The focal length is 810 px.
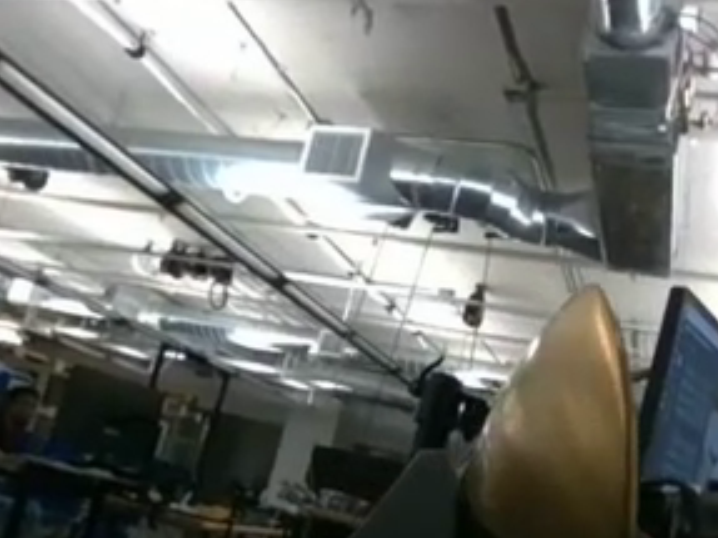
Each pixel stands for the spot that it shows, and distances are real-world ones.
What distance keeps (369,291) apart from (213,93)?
2071mm

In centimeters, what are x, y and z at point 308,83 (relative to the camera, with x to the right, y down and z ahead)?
(-23.2, -87.8, 400.6)

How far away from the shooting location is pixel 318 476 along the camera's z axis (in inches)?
222.35

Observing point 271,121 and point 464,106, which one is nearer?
point 464,106

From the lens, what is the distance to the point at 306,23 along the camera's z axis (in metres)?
3.590

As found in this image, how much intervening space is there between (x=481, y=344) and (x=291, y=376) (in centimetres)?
139.1

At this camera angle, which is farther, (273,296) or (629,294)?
(273,296)

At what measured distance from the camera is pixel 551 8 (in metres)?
3.127

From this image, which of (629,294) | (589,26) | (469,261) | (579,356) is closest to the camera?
(579,356)

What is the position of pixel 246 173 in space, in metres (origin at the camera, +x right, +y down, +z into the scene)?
(-0.565, -0.474, 4.232)

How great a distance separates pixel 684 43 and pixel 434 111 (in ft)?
4.336

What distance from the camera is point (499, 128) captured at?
3.960m

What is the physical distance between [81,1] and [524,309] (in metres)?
3.349

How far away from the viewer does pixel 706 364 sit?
0.940m

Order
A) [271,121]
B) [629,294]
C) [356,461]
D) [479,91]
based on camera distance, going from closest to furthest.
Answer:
[479,91] < [271,121] < [629,294] < [356,461]

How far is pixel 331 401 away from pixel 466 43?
3.127 metres

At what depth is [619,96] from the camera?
2944 millimetres

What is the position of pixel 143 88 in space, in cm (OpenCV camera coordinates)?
(-110.5, -92.2, 436.8)

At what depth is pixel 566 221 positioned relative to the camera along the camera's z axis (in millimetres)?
4088

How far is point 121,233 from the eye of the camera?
5.858 m

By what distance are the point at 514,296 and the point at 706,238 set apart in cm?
157.7

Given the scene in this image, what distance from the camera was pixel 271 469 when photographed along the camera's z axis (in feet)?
18.510

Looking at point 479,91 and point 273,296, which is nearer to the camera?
point 479,91
